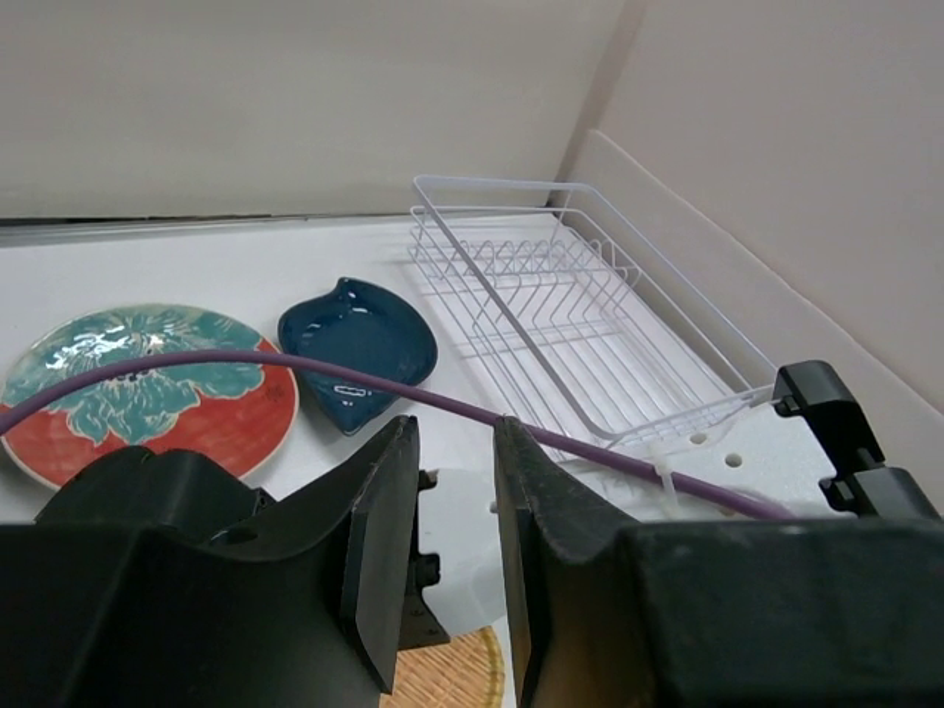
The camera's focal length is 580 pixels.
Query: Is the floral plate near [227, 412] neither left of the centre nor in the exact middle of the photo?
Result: No
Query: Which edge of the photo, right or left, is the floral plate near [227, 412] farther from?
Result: Right
